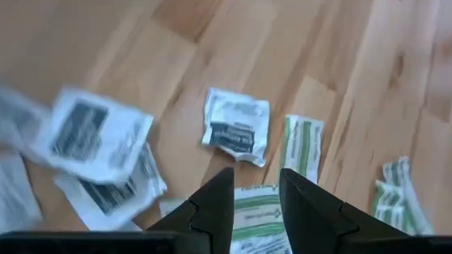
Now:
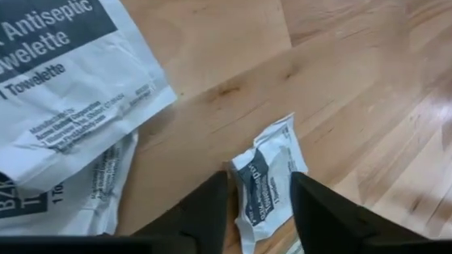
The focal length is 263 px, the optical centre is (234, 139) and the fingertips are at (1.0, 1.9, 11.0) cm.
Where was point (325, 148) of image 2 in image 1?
[266, 77]
